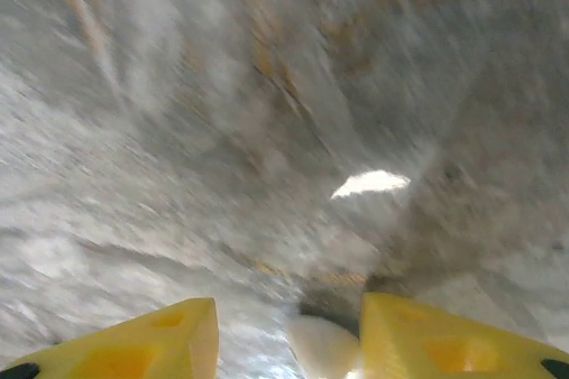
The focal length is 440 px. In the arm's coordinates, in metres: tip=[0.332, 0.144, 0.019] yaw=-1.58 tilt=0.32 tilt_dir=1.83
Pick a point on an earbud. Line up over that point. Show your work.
Earbud: pixel (322, 350)
Going straight down, the gripper lands at: (298, 293)
Offset right in the image: about 0.007 m
Offset up in the image: about -0.009 m
Image right, in the arm's axes = (cos(yaw), sin(yaw)) = (cos(-1.58), sin(-1.58)) = (-0.009, -1.000)
Image up, in the arm's axes = (-sin(yaw), cos(yaw)) = (1.000, -0.009)
Move = offset right * image right + offset up * image up = 0.007 * (-0.009, -1.000) + (-0.009) * (1.000, -0.009) = (-0.009, -0.007) m
New position = tip + move = (0.332, 0.144) + (-0.009, -0.007) = (0.323, 0.137) m
Distance to move = sqrt((-0.009)^2 + (-0.007)^2) = 0.011 m
Lined up before the move (within 0.02 m)? 0.011 < 0.02, so yes
